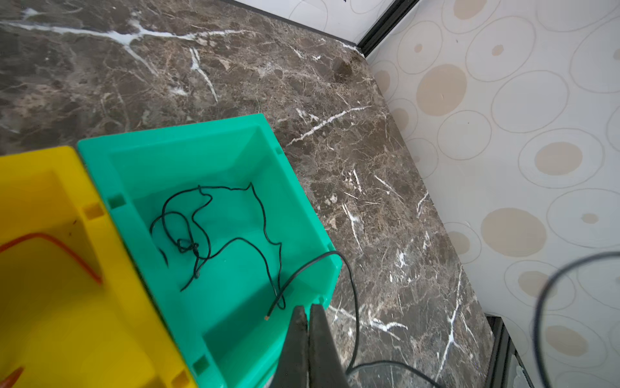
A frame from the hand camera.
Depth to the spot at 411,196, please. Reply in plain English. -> Approximately 18.0 inches.
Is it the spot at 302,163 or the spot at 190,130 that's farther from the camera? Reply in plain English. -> The spot at 302,163 is further.
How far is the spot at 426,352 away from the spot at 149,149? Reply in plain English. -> Best guess: 16.6 inches.
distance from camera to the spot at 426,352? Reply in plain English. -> It's about 12.9 inches away.
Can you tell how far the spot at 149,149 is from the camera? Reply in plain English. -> That's 5.2 inches.
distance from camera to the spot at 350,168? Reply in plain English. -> That's 14.4 inches.
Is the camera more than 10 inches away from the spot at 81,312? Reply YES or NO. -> NO
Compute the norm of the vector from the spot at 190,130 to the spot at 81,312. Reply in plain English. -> approx 5.2 inches
